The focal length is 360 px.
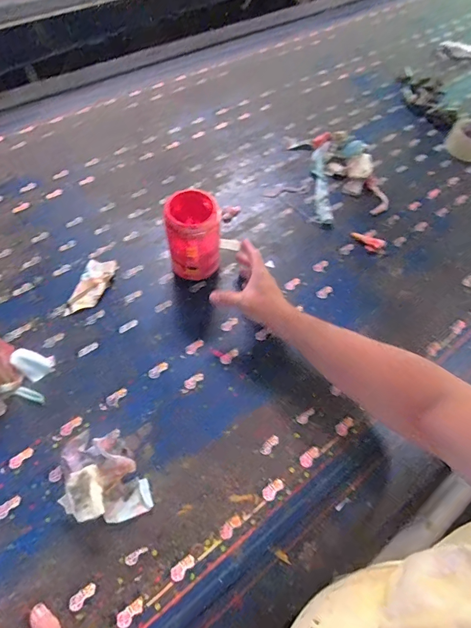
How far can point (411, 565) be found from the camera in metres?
0.32

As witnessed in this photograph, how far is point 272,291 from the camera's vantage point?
58.5 centimetres

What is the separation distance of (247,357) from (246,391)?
5.9 cm

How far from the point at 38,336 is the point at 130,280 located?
18.8 centimetres

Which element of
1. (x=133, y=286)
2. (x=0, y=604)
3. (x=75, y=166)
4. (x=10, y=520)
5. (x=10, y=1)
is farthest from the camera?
(x=10, y=1)

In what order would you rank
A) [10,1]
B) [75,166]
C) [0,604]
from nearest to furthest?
[0,604], [75,166], [10,1]

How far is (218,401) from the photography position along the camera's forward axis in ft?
1.91

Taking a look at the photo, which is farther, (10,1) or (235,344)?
(10,1)

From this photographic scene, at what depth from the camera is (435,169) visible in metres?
0.91

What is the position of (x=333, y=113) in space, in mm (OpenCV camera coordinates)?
(275, -562, 1007)

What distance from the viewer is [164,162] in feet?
2.88

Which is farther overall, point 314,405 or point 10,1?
point 10,1

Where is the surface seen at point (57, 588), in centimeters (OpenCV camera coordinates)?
(-22.5, 34.6, 45.4)

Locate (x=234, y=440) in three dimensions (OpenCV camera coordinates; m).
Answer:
(-0.002, 0.194, 0.551)

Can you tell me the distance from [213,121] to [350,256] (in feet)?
1.76

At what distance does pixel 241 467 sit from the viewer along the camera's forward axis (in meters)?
0.53

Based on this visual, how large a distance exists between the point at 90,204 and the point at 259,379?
0.54m

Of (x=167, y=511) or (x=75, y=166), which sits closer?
(x=167, y=511)

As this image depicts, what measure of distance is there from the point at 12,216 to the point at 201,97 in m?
0.61

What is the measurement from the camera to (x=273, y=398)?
59.1 centimetres

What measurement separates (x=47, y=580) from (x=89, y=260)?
19.99 inches

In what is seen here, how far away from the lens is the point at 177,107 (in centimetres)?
100.3

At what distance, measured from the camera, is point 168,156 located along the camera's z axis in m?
0.89
